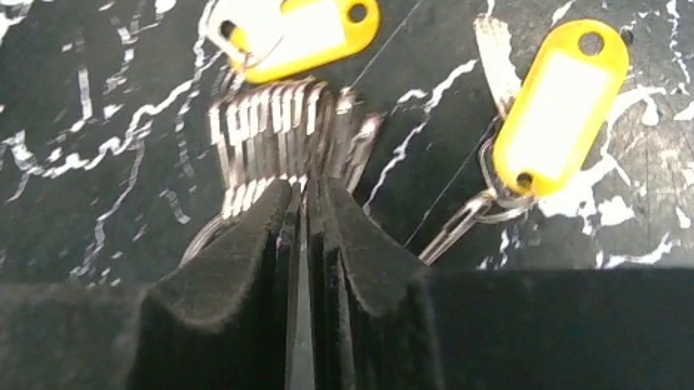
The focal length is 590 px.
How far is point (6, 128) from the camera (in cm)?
21.6
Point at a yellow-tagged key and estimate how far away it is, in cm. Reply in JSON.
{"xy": [561, 107], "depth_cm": 14.9}
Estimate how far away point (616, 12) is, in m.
0.15
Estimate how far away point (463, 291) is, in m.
0.04
